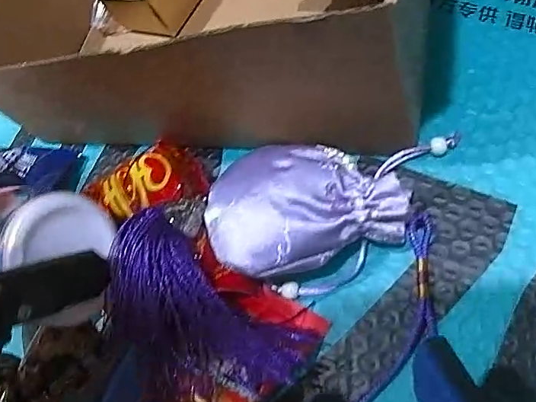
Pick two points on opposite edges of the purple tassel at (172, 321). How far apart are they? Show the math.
Actual size ≈ 6.9 cm
Opposite edges: (110, 271), (258, 390)
Apparent size = √((258 − 110)² + (390 − 271)²) = 190 px
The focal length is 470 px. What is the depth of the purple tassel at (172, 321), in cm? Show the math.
Distance from the camera = focal length × actual size ÷ apparent size = 470 × 6.9 ÷ 190 = 17.1 cm
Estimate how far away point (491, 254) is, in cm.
16.5
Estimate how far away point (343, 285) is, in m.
0.182
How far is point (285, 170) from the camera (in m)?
0.166
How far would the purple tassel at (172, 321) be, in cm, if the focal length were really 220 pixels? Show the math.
Distance from the camera = focal length × actual size ÷ apparent size = 220 × 6.9 ÷ 190 = 8.0 cm
